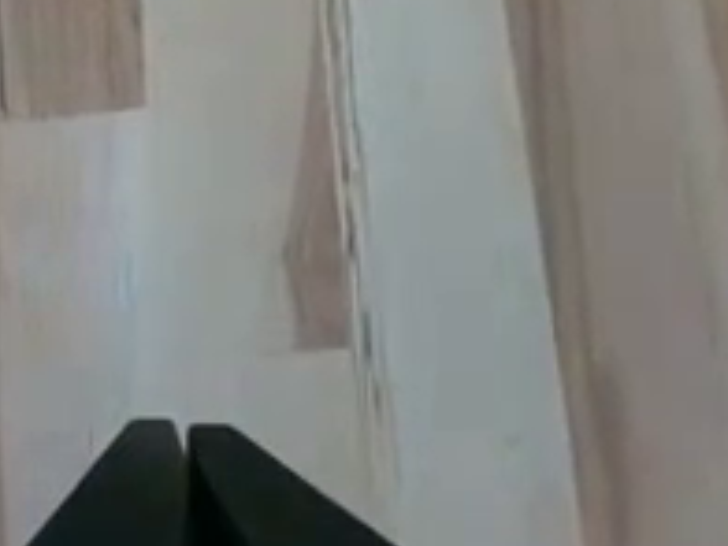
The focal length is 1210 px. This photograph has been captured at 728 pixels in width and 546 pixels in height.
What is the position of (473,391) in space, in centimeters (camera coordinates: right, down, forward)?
(2.2, 2.6, 27.9)

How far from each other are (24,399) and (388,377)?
0.083 meters

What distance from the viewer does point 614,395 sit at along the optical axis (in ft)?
0.923

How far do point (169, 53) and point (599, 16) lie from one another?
104 millimetres

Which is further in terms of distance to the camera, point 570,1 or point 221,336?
point 570,1

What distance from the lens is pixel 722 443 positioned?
280 mm

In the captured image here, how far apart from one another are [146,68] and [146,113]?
0.012 m

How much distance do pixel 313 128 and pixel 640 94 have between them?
76 mm

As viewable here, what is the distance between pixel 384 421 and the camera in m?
0.275

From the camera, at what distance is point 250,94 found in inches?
11.69

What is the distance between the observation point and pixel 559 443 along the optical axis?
27.7 centimetres

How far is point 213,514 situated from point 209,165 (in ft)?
0.691

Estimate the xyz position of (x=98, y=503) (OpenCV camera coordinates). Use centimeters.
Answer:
(-1.9, 1.7, 8.4)

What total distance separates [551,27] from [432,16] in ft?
0.092

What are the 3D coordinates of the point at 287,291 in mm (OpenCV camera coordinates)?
(-19, 4, 283)

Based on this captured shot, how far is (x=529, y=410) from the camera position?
27.9 cm

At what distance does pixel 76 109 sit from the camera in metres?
0.292

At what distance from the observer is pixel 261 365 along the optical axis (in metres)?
0.277

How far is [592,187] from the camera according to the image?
296 millimetres
